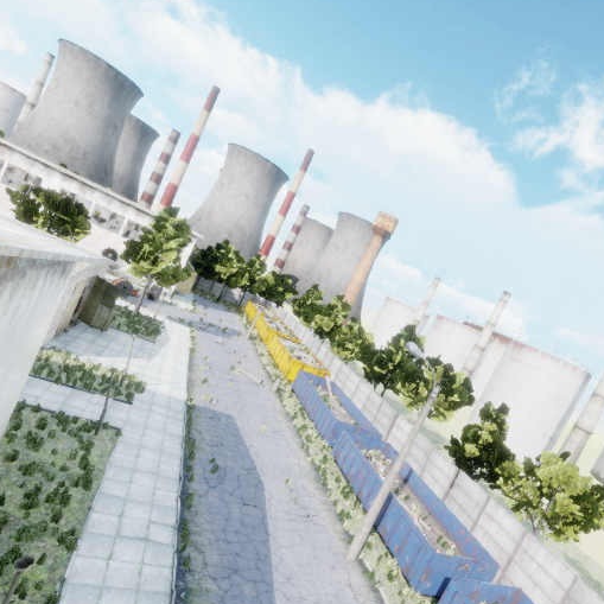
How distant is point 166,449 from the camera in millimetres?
19463

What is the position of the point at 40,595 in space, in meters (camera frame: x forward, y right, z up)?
(10.34, -6.98, -7.93)

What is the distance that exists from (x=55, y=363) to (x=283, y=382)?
21.5 meters

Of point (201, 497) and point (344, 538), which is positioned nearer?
point (201, 497)

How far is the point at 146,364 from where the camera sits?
2913 centimetres

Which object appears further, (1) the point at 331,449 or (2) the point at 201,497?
(1) the point at 331,449

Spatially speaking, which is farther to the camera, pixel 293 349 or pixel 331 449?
pixel 293 349

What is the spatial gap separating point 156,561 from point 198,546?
1774 mm

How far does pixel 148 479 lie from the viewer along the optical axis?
16633mm

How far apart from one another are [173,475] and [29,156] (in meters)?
49.9

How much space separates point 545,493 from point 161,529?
21854 millimetres

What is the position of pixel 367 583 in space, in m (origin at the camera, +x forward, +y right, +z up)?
(15.69, 2.88, -12.36)

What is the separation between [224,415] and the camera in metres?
26.3

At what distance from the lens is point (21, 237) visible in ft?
31.4

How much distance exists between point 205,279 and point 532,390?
59.0 meters

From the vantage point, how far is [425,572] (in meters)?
16.0

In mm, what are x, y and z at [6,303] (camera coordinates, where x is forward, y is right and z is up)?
(9750, -7036, -86)

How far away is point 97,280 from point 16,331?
22.1 metres

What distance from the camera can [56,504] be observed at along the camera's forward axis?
42.4ft

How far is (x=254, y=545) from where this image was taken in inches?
602

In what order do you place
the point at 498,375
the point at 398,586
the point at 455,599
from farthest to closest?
the point at 498,375 > the point at 398,586 > the point at 455,599

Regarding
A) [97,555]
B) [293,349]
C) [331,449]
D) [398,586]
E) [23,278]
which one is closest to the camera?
[23,278]

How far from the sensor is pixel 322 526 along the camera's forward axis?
18.4 m
